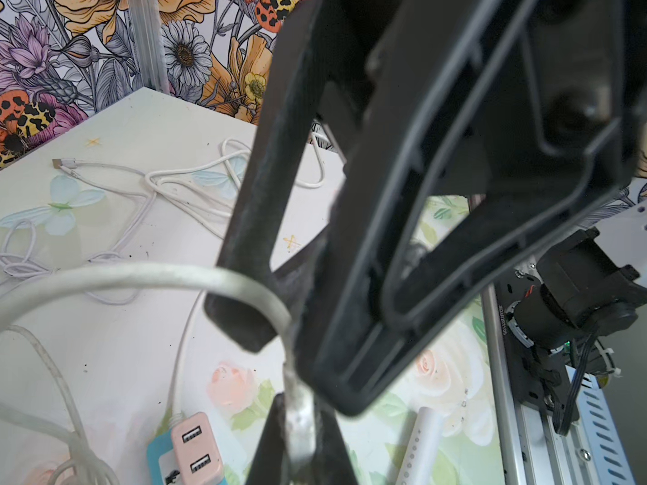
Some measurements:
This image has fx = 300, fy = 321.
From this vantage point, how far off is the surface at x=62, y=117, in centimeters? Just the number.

49.8

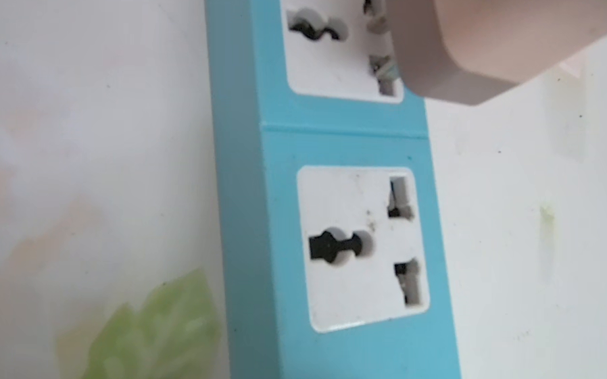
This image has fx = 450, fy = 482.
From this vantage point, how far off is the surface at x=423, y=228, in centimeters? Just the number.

11.1

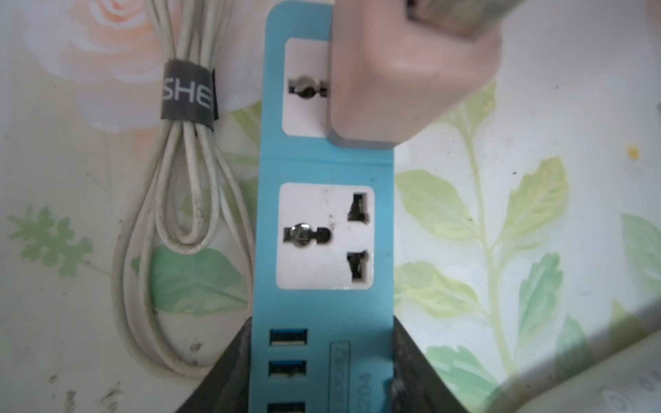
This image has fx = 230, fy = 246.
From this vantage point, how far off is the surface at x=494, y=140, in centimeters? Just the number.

12.4

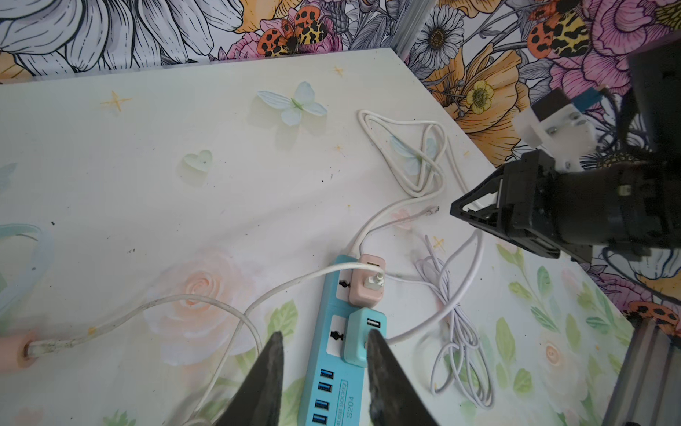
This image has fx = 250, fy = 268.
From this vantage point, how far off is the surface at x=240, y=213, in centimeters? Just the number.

30.4

